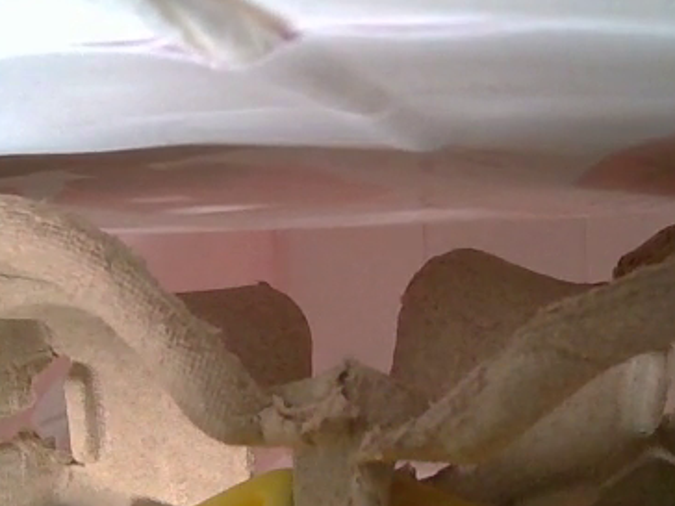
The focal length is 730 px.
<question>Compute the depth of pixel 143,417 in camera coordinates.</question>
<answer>Roughly 116 millimeters from the viewpoint.</answer>
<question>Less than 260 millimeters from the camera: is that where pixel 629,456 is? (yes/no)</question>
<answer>Yes.</answer>
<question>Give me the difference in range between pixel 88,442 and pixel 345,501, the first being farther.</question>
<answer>Pixel 88,442 sits 53 millimeters further back.</answer>
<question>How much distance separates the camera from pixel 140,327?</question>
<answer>Roughly 71 millimeters from the viewpoint.</answer>
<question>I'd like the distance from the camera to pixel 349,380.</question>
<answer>The camera is 72 millimeters from pixel 349,380.</answer>
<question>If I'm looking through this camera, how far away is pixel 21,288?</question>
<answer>That's 84 millimeters.</answer>
